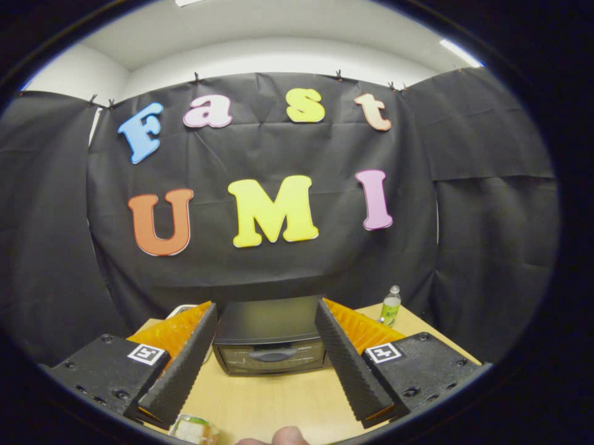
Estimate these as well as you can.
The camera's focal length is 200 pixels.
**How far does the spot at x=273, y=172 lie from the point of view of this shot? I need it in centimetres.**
Close to 81.1 cm.

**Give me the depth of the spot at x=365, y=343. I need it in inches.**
About 3.2 in from the camera.

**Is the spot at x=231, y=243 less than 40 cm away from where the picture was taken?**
No.

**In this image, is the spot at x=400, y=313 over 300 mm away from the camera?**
Yes.

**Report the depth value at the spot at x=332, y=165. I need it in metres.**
About 0.877 m.

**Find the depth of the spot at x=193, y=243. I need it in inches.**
Roughly 27.3 in from the viewpoint.

